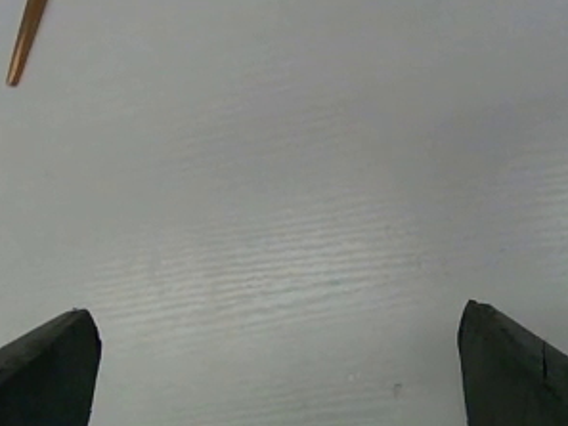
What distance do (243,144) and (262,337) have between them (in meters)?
0.076

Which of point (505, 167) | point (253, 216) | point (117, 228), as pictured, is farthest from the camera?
point (117, 228)

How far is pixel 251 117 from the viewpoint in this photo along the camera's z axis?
11.89 inches

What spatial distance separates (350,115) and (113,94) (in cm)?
10.6

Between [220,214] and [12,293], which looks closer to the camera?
[220,214]

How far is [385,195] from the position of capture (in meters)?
0.280

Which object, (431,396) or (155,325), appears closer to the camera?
(431,396)

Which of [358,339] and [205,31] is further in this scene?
[205,31]

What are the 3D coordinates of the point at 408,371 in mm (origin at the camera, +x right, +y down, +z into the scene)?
(45, 57, 270)

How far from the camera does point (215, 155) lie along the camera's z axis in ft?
1.003

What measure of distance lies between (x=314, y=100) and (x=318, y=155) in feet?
0.072

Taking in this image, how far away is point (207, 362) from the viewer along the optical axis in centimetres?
29.8

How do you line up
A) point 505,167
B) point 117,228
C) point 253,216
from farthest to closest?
point 117,228
point 253,216
point 505,167

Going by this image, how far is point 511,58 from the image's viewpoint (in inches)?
10.58

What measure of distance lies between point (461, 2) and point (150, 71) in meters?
0.131

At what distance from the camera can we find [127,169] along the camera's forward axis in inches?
12.58

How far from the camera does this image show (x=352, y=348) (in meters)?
0.278

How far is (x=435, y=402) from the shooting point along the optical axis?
26.5 centimetres

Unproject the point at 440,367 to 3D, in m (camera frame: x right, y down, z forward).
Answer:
(0.056, 0.055, 0.266)

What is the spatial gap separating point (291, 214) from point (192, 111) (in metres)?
0.062

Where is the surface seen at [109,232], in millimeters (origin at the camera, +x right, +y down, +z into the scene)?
(-73, 8, 319)

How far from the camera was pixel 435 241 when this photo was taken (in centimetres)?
27.1
